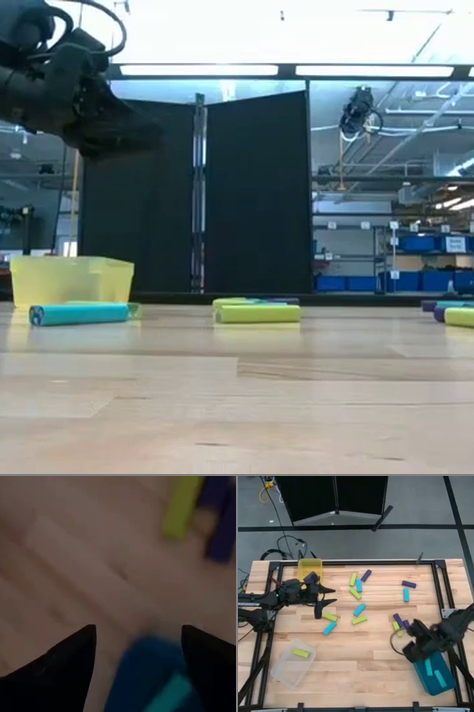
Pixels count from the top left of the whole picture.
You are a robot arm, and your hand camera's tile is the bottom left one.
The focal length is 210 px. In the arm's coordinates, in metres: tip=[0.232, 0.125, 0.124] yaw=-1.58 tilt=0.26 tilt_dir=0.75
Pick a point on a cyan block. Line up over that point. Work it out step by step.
Cyan block: pixel (168, 697)
Going straight down, the gripper lands at: (151, 592)
Offset right in the picture ≈ 0.023 m
Offset up in the picture ≈ -0.114 m
Picture right, in the arm's axes = (cos(yaw), sin(yaw)) = (cos(-1.58), sin(-1.58)) = (-0.009, -1.000)
Picture up, in the arm's axes = (-sin(yaw), cos(yaw)) = (1.000, -0.009)
Move = offset right × picture right + offset up × picture up = 0.023 × (-0.009, -1.000) + (-0.114) × (1.000, -0.009) = (-0.114, -0.022) m
Goal = tip + move = (0.232, 0.125) + (-0.114, -0.022) = (0.118, 0.103) m
Length of the move = √((-0.114)² + (-0.022)²) = 0.116 m
Lined up before the move (within 0.02 m)? 0.116 ≥ 0.02, so no
